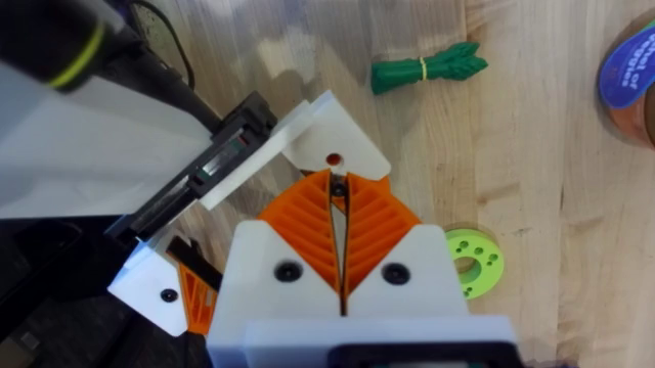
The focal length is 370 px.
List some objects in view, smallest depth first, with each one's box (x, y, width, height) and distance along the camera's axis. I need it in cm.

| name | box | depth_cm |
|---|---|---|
| lime green ring | [48, 20, 56, 68] | 8.1 |
| round container with purple label | [599, 21, 56, 127] | 30.6 |
| lime green ring | [445, 229, 60, 71] | 40.9 |

